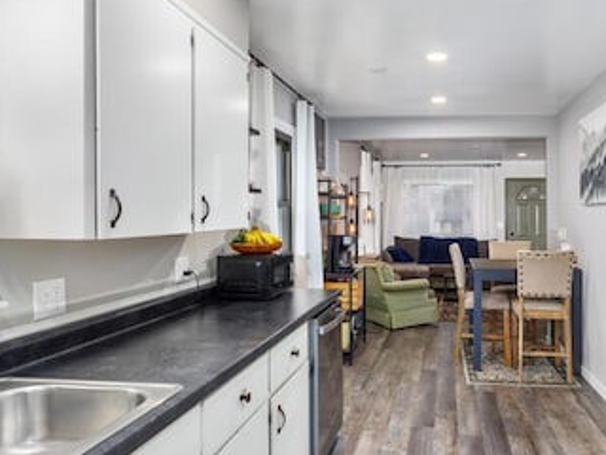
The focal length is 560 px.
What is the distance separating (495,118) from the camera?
5.99m

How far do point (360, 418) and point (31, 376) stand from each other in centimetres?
250

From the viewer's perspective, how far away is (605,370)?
12.6 ft

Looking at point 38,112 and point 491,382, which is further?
point 491,382

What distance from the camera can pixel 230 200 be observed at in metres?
2.58

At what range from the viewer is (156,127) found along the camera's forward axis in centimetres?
195

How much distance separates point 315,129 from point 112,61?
390 cm

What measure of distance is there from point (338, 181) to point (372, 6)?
3.44 m

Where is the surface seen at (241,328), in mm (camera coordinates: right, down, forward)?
(-222, 390, 2211)

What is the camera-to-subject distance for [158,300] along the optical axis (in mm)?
2420

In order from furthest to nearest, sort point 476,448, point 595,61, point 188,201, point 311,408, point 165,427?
point 595,61 > point 476,448 > point 311,408 > point 188,201 > point 165,427

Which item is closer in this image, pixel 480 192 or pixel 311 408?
pixel 311 408

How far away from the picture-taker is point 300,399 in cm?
249

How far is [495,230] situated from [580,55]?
21.7 feet

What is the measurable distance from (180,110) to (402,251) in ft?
25.9

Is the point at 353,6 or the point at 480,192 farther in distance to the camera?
the point at 480,192

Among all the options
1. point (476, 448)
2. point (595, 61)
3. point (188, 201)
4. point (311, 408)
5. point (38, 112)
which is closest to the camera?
point (38, 112)

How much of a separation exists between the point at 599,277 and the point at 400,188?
6.42 meters

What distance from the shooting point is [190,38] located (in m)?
2.19

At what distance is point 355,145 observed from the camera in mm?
7555

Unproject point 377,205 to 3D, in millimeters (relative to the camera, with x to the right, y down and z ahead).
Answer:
(1346, -376, 9780)

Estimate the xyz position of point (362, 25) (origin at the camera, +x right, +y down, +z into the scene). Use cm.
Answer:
(37, -118, 332)

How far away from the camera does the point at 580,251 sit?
4742 mm
